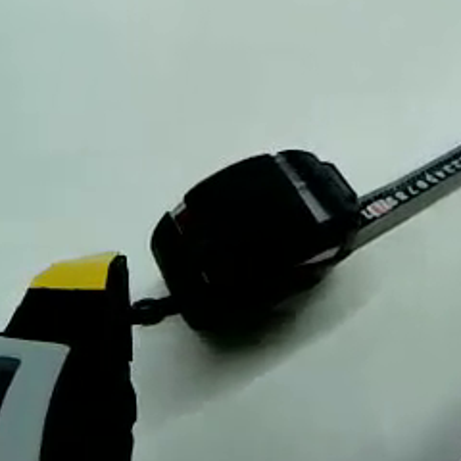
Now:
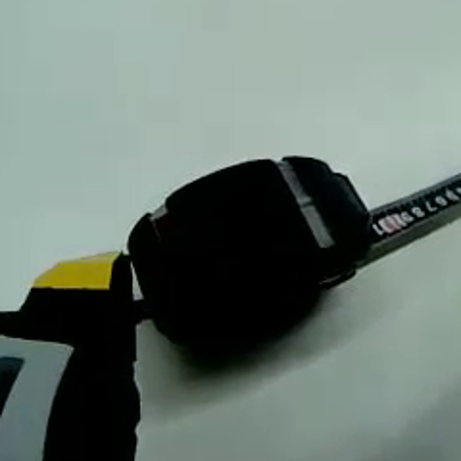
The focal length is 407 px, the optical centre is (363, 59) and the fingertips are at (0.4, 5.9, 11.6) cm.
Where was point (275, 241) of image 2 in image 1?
[280, 228]
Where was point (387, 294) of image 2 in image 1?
[373, 278]
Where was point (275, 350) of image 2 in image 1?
[280, 337]
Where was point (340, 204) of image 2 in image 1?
[332, 190]
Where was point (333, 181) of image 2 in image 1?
[322, 169]
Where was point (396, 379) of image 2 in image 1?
[393, 353]
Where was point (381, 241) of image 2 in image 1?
[369, 224]
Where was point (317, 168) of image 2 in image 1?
[307, 158]
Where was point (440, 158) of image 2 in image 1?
[418, 146]
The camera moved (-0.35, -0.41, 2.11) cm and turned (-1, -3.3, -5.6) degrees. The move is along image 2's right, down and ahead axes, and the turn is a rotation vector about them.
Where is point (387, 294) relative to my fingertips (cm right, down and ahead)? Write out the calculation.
In image 1: (373, 278)
Lens distortion: too large to triangulate
Depth ~ 18.1 cm
Right of the camera ~ 1.2 cm
Down from the camera ~ 11.9 cm
From the fingertips = (right, down, depth) - fingertips = (1.2, 11.9, 18.1) - (0.4, 5.9, 11.6) = (0.8, 6.0, 6.5) cm
Is that point where the fingertips would close? no
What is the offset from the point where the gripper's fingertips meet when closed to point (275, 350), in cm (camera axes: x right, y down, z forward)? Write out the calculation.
In image 1: (280, 337)
Lens distortion: too large to triangulate
Depth ~ 14.0 cm
Right of the camera ~ -3.8 cm
Down from the camera ~ 12.6 cm
From the fingertips = (right, down, depth) - fingertips = (-3.8, 12.6, 14.0) - (0.4, 5.9, 11.6) = (-4.2, 6.7, 2.4) cm
Is that point where the fingertips would close? no
